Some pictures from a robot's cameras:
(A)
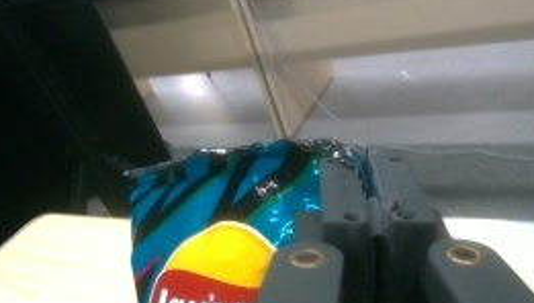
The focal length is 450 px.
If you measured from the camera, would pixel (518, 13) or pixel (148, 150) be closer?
Pixel (518, 13) is nearer.

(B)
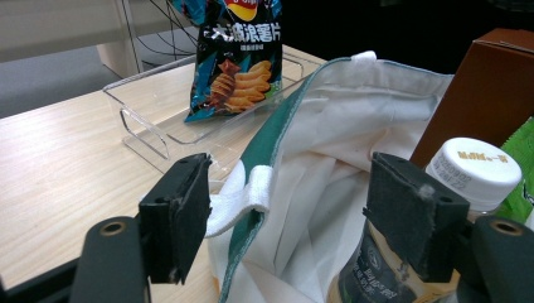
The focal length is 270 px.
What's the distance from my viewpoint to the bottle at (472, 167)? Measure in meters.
It's about 0.1 m away.

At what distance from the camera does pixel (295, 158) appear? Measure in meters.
Close to 0.3 m.

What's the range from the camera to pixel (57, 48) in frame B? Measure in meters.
Its depth is about 1.3 m.

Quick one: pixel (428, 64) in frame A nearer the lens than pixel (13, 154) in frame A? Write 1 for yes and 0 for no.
0

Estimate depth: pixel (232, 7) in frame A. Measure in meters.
Maybe 1.5 m.

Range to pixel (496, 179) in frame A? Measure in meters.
Pixel (496, 179) in frame A sits about 1.3 m away.

